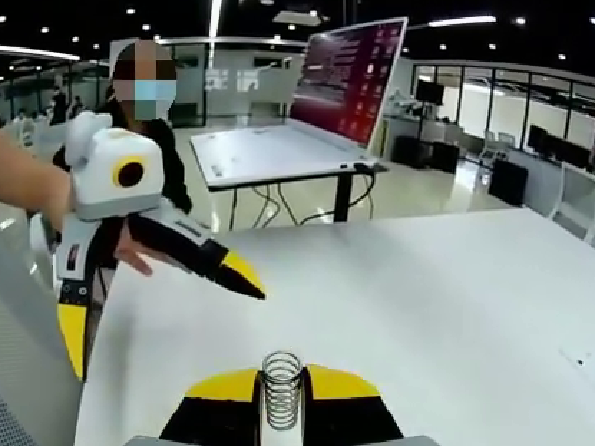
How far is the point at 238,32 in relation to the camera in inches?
196.32

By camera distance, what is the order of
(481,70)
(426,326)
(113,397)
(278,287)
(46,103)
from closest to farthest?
(113,397)
(426,326)
(278,287)
(46,103)
(481,70)

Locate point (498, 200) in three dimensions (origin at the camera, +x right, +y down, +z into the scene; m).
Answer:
(2.988, -0.368, 3.805)

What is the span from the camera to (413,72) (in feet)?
18.472

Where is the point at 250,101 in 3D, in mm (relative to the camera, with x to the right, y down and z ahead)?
(-870, -2345, 5461)

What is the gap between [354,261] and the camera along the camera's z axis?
0.479m

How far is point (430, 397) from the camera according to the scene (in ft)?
0.799

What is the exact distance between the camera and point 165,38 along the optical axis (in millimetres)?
4767

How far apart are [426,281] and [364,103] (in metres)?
0.294

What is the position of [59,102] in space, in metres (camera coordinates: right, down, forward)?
(-4.212, -2.261, 3.920)

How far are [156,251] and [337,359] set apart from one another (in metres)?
0.211

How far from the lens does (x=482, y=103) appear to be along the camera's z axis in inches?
195.93

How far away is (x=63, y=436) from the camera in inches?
6.18

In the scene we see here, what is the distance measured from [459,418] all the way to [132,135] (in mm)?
382

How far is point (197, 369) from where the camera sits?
26.3cm

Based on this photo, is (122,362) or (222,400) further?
(122,362)

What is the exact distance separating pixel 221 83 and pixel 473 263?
5.791 meters

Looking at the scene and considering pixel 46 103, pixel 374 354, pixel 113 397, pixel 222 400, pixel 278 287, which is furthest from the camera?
pixel 46 103

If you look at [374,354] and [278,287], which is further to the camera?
[278,287]

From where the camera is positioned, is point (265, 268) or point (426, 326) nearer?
point (426, 326)

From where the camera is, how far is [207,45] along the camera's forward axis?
4.936m

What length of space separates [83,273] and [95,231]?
0.131 feet

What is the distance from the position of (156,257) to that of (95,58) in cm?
592.5
